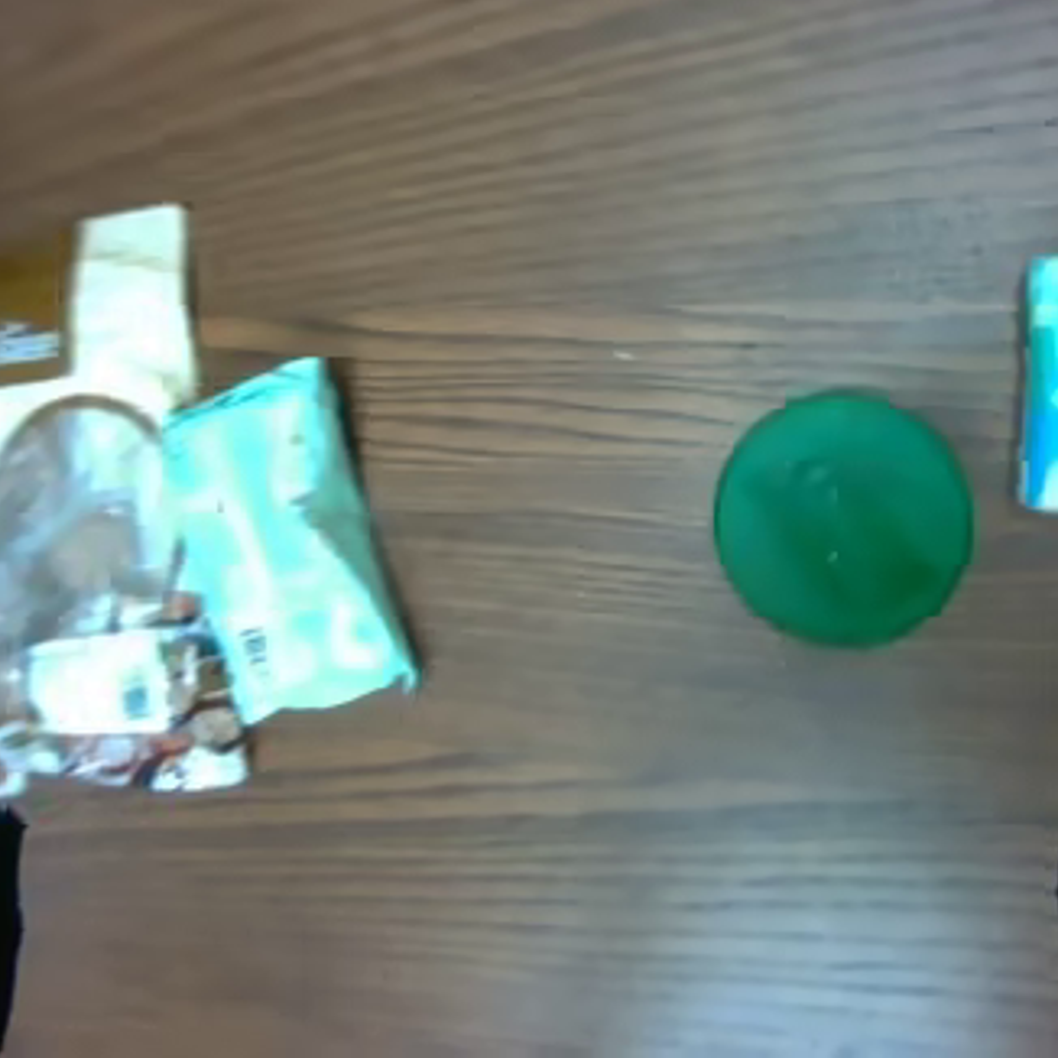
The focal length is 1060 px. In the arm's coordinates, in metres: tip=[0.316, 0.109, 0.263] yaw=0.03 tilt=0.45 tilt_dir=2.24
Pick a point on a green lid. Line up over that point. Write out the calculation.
Green lid: at (842, 494)
Spot straight below the gripper: (771, 554)
Gap right in the image ~ 0.017 m
Gap up in the image ~ 0.015 m
Image right, in the arm's axes = (cos(yaw), sin(yaw)) = (cos(0.03), sin(0.03)) = (1.000, 0.030)
Image up, in the arm's axes = (-sin(yaw), cos(yaw)) = (-0.030, 1.000)
Move = gap right * image right + gap up * image up = 0.017 * (1.000, 0.030) + 0.015 * (-0.030, 1.000) = (0.017, 0.016) m
New position = tip + move = (0.316, 0.109) + (0.017, 0.016) = (0.333, 0.125) m
Length of the move = sqrt(0.017**2 + 0.016**2) = 0.023 m
Lined up before moving (within 0.02 m)? 0.023 >= 0.02, so no
